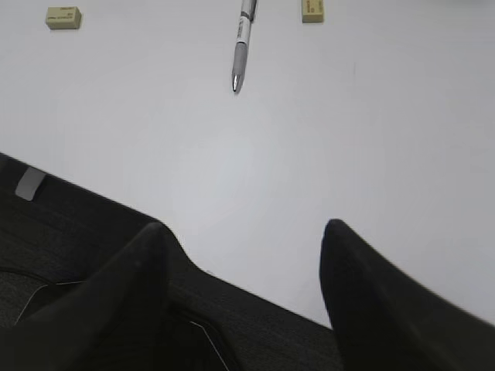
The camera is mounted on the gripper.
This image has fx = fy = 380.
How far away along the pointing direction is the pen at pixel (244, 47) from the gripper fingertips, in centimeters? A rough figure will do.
Looks like 30 centimeters.
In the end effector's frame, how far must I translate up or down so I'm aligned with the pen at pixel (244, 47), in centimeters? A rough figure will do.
Shift 3 centimeters up.
